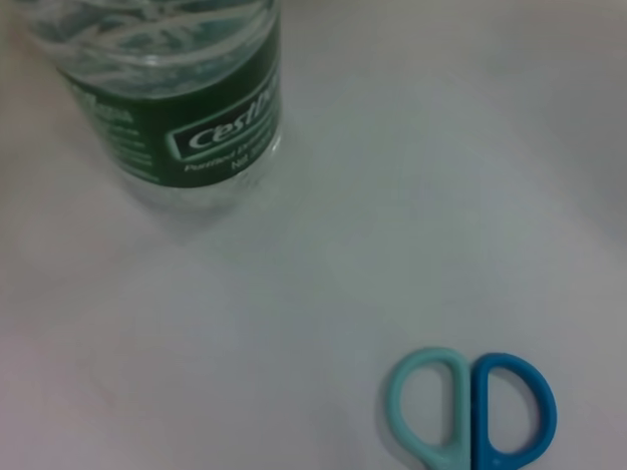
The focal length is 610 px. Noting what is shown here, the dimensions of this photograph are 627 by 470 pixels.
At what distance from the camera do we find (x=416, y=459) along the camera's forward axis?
0.190 metres

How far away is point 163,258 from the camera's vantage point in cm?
20.8

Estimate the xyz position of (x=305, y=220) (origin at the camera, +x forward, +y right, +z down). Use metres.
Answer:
(0.214, -0.003, -0.005)

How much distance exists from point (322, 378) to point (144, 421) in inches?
2.25

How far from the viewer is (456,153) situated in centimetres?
22.3

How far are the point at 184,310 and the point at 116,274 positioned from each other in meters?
0.026

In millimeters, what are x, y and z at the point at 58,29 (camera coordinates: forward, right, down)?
(123, -51, -41)

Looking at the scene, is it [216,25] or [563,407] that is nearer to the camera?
[216,25]

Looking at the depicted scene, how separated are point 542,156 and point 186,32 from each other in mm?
147

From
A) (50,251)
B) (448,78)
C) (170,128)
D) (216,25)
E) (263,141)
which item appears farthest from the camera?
(448,78)

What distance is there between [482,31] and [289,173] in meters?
0.095

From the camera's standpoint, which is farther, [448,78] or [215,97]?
[448,78]

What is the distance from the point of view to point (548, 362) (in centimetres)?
20.2

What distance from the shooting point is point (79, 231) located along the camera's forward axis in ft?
0.687

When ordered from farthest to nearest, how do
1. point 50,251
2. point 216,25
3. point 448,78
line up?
point 448,78 → point 50,251 → point 216,25

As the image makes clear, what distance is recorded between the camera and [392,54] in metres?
0.235

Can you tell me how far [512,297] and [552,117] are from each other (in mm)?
71

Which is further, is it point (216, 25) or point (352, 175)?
point (352, 175)

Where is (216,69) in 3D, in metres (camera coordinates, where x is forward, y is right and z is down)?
(0.138, -0.022, -0.037)

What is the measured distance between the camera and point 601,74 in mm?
236

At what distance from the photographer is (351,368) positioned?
0.652ft

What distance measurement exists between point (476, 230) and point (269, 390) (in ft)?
0.293

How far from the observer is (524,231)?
215 mm
